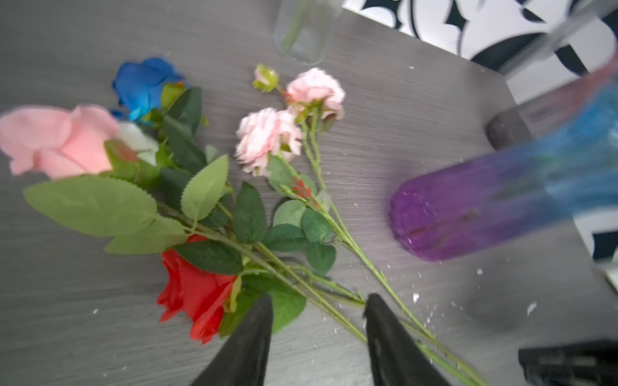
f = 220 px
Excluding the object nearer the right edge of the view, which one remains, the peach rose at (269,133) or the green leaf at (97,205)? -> The green leaf
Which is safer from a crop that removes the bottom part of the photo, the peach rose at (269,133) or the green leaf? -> The peach rose
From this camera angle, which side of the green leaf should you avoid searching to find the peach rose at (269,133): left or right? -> Left
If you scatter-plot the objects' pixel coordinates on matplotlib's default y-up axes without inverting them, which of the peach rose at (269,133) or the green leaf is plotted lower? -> The peach rose
